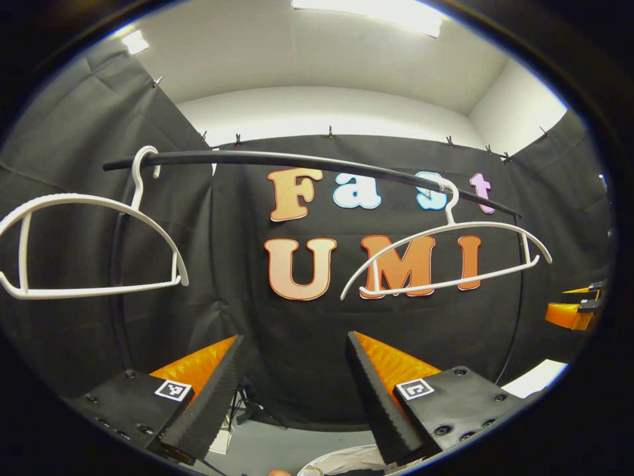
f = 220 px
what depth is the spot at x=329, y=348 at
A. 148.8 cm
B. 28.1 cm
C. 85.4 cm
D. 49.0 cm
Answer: C. 85.4 cm
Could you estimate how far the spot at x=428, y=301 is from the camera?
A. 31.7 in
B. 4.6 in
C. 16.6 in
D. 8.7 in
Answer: A. 31.7 in
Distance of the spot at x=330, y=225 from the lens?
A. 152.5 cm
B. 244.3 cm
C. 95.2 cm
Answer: C. 95.2 cm
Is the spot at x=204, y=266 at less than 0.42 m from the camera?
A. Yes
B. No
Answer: B. No
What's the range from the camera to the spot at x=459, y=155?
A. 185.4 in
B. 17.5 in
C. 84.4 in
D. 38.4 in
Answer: D. 38.4 in
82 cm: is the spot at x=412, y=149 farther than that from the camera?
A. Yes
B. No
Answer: A. Yes
